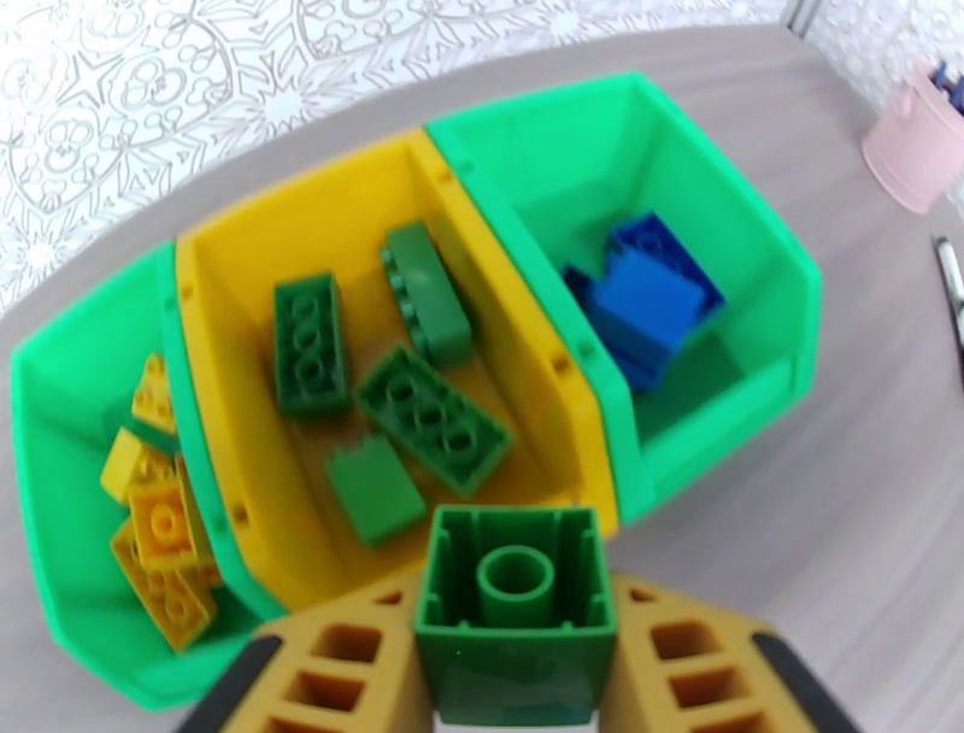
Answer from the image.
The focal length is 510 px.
Question: What horizontal direction, left or right, takes the green brick at (429, 418) to the blue lego at (647, 235) in this picture?
Answer: right

Question: Which way sideways should the yellow bin at (325, 220) move so that it sits halfway across the photo horizontally?
Answer: right

Question: In image coordinates, is the small blue plastic brick at (644, 309) located right or left of the green brick at (429, 418)?
Answer: right

